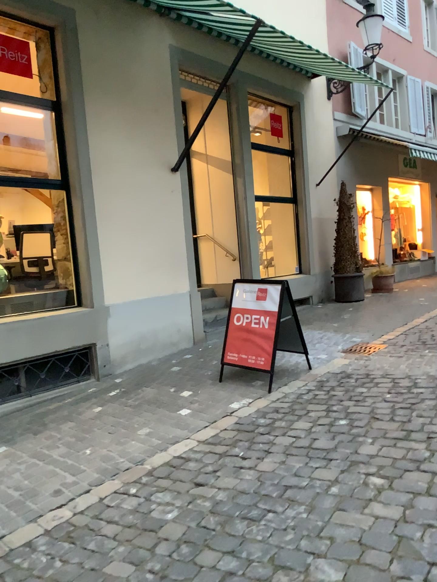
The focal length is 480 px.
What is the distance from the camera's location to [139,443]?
141 inches

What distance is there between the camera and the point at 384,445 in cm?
298

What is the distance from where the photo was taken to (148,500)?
9.09 ft

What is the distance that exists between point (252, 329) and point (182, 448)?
1.56 meters

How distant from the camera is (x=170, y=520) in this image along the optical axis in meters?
2.52

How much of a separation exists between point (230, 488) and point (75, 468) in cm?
117

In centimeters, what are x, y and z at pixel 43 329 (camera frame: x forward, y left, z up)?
(482, 174, -45)

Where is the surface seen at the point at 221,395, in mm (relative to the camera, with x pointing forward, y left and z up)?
(4445, -30, -1025)

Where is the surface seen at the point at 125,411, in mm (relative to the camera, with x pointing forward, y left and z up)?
(4230, 810, -1115)

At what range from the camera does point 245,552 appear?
2152 mm

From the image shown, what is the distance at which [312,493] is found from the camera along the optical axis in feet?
8.43

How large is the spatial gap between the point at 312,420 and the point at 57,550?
1943 mm

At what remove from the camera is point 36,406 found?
4488 mm

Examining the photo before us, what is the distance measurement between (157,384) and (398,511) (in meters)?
2.97

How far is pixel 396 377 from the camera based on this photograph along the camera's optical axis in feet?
14.1

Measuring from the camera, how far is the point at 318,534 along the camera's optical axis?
7.22 ft
